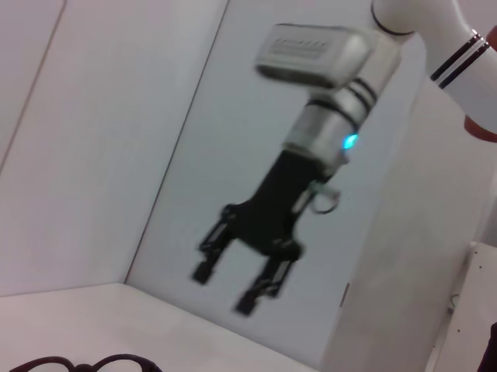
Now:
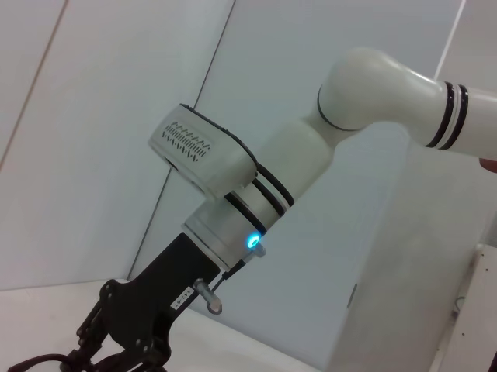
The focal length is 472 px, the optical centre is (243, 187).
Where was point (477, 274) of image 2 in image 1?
[471, 271]
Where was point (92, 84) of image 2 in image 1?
[87, 92]
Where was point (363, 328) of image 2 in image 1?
[360, 326]
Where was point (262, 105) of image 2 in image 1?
[254, 108]
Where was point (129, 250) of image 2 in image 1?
[126, 253]
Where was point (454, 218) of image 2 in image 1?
[448, 216]
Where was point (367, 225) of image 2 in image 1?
[359, 226]
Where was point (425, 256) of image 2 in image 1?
[420, 254]
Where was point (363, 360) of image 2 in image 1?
[360, 358]
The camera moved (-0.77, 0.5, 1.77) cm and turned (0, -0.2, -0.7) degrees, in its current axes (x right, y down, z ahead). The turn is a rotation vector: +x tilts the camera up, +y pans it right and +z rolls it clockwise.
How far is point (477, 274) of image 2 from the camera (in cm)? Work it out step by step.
In image 1: (471, 271)
Lens distortion: small
Corrected for the turn = (471, 271) rotated by (0, 0.2, 0.7) degrees = (472, 274)
Disparity in x = 472 − 477 = -5 px, too small to triangulate
Depth ≈ 175.2 cm
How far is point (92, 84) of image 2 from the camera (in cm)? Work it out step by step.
In image 1: (87, 92)
Lens distortion: small
Corrected for the turn = (87, 92) rotated by (0, 0.2, 0.7) degrees = (90, 90)
Disparity in y = 90 − 84 = 6 px, too small to triangulate
Depth ≈ 60.7 cm
